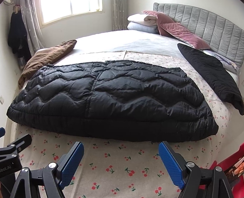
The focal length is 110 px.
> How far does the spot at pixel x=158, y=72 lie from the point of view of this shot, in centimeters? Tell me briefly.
30.1 cm, roughly.
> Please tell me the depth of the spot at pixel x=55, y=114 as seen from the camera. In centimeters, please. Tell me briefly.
Maybe 19.2 cm.
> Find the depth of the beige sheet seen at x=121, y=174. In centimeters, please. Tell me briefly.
Maybe 16.2 cm.
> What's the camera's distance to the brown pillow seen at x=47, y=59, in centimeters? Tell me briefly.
The depth is 57.9 cm.
